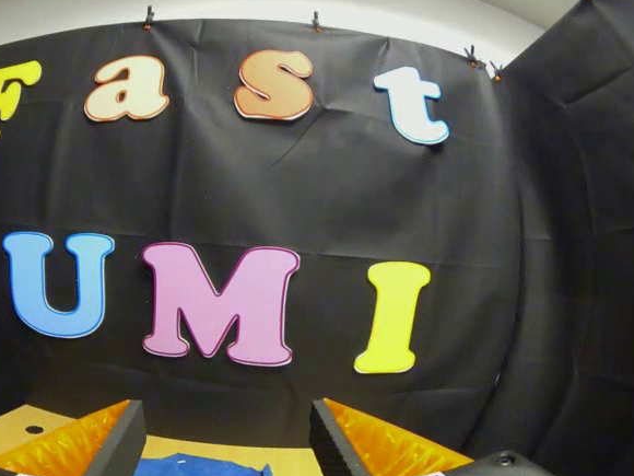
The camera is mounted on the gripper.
| point (x=178, y=331) distance to camera | 74.6 centimetres |
| distant one of point (x=350, y=25), point (x=289, y=164) | point (x=350, y=25) |
| point (x=355, y=346) observed depth | 81.3 centimetres |
| point (x=313, y=97) camera distance | 88.1 centimetres |
| point (x=171, y=426) depth from viewpoint | 75.7 centimetres |
| estimated 3D distance, point (x=171, y=426) to point (x=178, y=331) | 33.3 centimetres |
